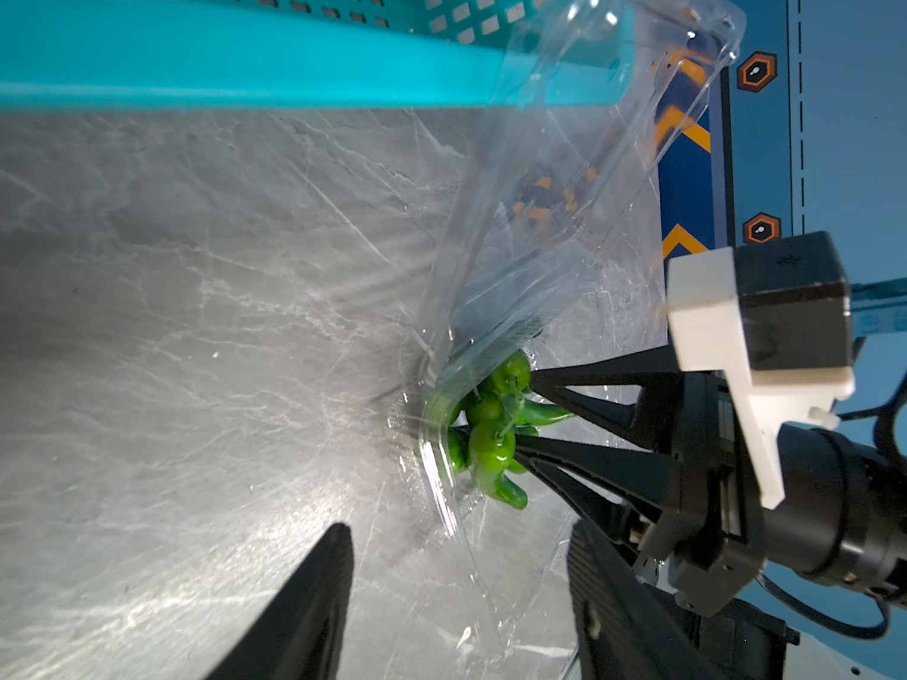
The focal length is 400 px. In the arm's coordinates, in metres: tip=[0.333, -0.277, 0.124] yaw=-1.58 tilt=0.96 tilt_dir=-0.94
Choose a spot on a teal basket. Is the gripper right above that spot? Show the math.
Teal basket: pixel (24, 34)
Going straight down, the gripper lands at: (271, 455)
Offset right in the picture ~ -0.073 m
Offset up in the picture ~ 0.085 m
Picture right, in the arm's axes = (cos(yaw), sin(yaw)) = (cos(-1.58), sin(-1.58)) = (-0.009, -1.000)
Picture up, in the arm's axes = (-sin(yaw), cos(yaw)) = (1.000, -0.009)
Move = offset right * picture right + offset up * picture up = -0.073 * (-0.009, -1.000) + 0.085 * (1.000, -0.009) = (0.086, 0.072) m
New position = tip + move = (0.333, -0.277) + (0.086, 0.072) = (0.419, -0.205) m
Distance to move = sqrt(0.086**2 + 0.072**2) = 0.112 m
Lined up (within 0.02 m)? 0.112 >= 0.02, so no
